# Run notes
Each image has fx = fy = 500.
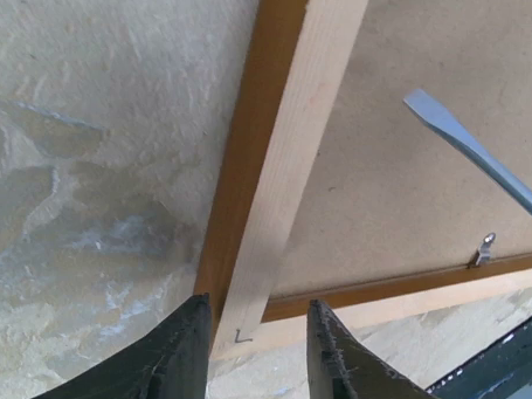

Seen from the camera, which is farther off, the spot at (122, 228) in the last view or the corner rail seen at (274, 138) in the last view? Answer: the spot at (122, 228) in the last view
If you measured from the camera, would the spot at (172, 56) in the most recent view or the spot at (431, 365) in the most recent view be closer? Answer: the spot at (172, 56) in the most recent view
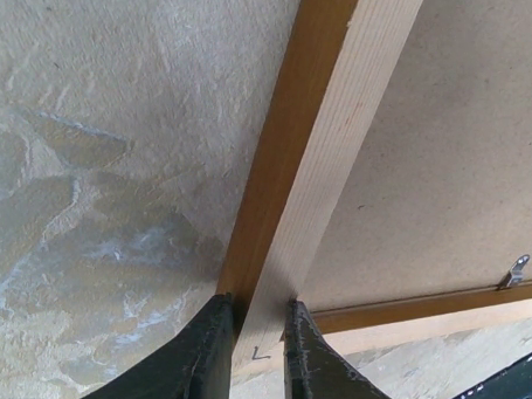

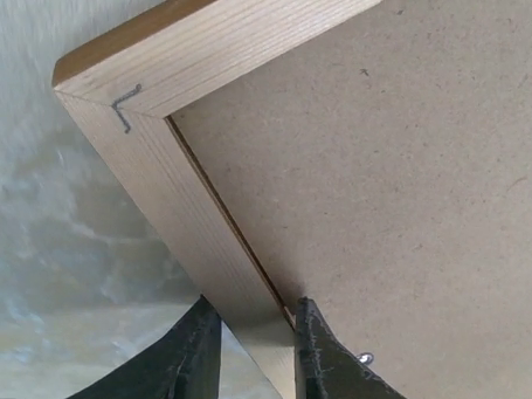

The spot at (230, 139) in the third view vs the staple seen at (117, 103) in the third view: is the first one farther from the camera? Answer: yes
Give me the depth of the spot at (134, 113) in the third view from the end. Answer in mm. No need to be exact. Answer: 121 millimeters
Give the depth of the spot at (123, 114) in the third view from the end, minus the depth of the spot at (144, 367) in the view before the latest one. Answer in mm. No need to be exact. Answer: 31 millimeters
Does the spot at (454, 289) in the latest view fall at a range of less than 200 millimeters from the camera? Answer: yes
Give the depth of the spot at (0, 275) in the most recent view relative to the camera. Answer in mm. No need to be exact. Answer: 131 millimeters
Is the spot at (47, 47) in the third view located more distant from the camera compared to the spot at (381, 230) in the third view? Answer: no
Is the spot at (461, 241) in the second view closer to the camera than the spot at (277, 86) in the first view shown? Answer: no
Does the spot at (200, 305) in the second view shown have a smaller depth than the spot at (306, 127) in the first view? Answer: no
